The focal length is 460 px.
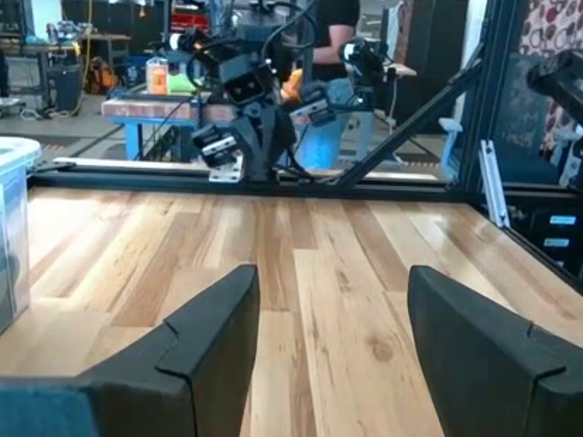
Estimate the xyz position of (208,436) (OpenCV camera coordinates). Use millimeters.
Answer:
(-12, 31, 65)

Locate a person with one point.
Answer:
(331, 10)

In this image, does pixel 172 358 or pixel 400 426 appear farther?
pixel 400 426

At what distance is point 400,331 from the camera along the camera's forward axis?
0.420m

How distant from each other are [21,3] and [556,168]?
4.808 meters

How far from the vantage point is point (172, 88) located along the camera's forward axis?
1.868 meters

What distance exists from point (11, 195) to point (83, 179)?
15.21 inches

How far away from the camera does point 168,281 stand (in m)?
0.481

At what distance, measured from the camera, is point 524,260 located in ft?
1.901

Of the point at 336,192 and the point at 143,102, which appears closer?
the point at 336,192

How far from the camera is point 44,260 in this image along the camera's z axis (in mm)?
507

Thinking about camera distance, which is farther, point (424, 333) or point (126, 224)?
point (126, 224)

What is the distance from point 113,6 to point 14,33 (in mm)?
993

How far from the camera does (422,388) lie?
35.3 cm

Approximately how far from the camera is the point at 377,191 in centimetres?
77.4

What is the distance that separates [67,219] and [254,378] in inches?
15.66

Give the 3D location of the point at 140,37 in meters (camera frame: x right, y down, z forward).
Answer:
(-1.514, -1.820, 4.557)

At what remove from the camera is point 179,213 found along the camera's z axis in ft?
2.178
